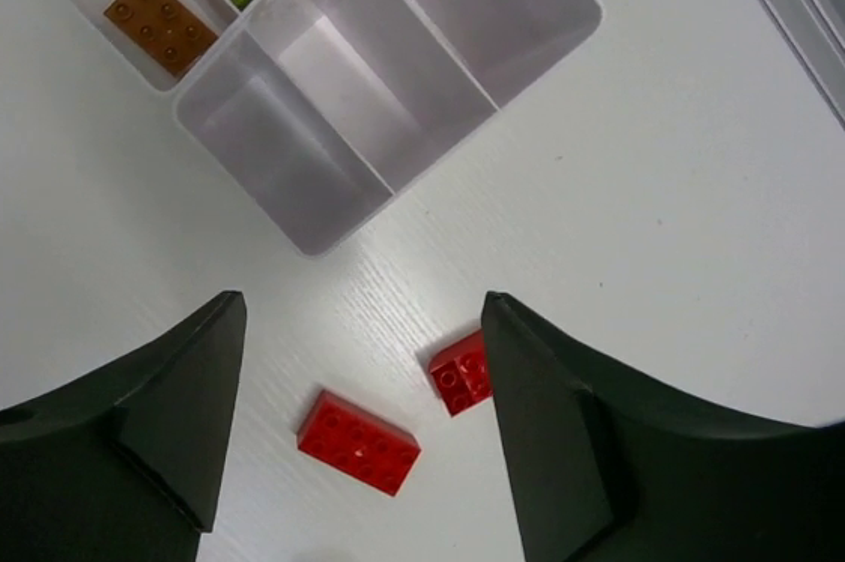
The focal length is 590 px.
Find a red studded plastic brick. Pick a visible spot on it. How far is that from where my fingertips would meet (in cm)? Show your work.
Where the fingertips would meet: pixel (363, 303), depth: about 14.9 cm
Red studded plastic brick: pixel (345, 436), depth: about 32.7 cm
Forward = object depth - fingertip depth = 32.7 - 14.9 = 17.8 cm
Right of the fingertips: about -1.4 cm
Down from the fingertips: about 10.0 cm
Distance = sqrt(forward^2 + right^2 + down^2) = sqrt(17.8^2 + (-1.4)^2 + 10.0^2) = 20.5 cm
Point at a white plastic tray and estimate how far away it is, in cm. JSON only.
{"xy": [465, 6], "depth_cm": 29.4}
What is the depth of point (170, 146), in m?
0.321
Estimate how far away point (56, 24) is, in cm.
30.9
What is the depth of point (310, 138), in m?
0.329
